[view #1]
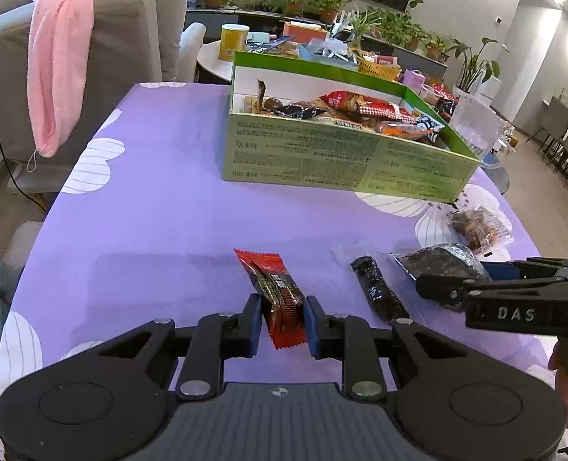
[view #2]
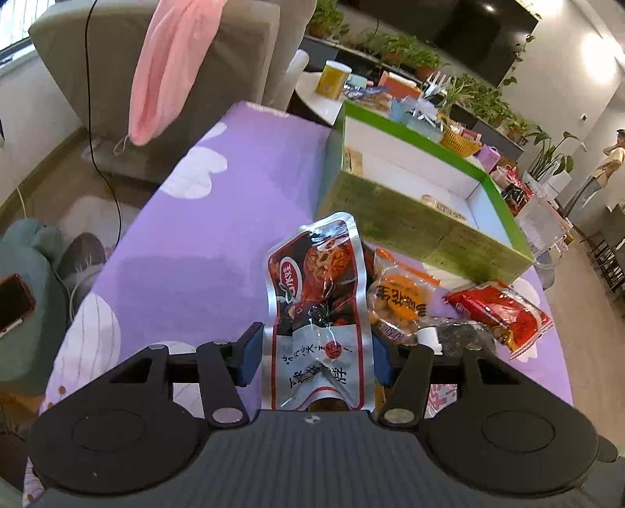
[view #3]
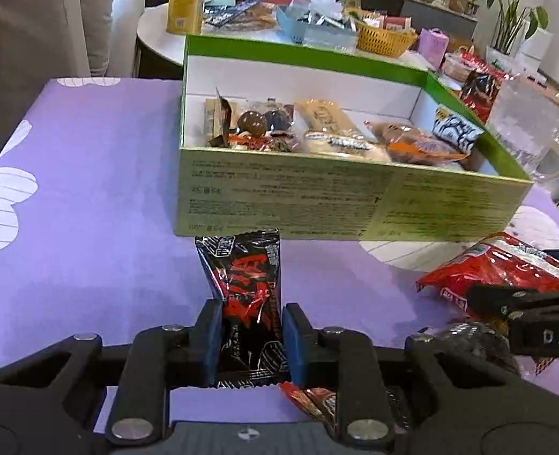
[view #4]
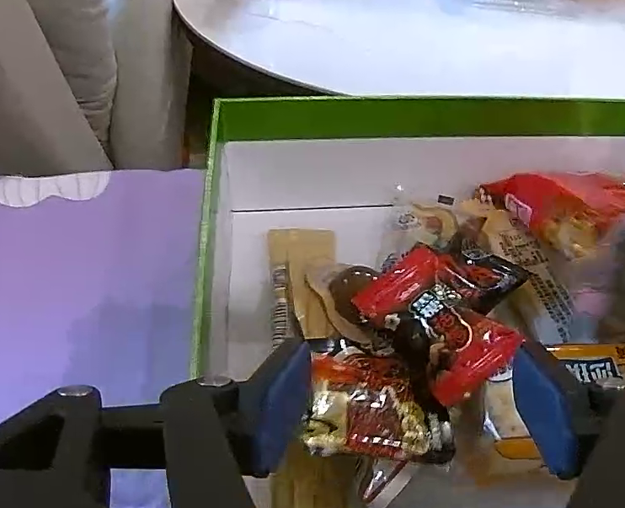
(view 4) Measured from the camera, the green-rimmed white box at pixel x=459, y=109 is 285 mm away.
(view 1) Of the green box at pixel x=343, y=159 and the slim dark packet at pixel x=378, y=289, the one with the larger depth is the green box.
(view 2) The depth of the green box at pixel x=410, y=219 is 273 mm.
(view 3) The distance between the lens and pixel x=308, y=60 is 391 mm.
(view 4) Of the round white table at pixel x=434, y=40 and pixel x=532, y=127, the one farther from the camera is the round white table at pixel x=434, y=40.
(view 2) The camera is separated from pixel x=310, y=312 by 145 mm.
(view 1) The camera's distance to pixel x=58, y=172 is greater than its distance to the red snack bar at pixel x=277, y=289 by 497 mm.
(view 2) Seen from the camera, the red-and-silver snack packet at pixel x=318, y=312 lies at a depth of 143 mm.
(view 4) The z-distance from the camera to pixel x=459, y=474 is 209 mm.
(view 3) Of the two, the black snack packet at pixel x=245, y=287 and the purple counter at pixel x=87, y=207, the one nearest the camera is the black snack packet.
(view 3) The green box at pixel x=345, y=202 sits 259 mm from the camera.
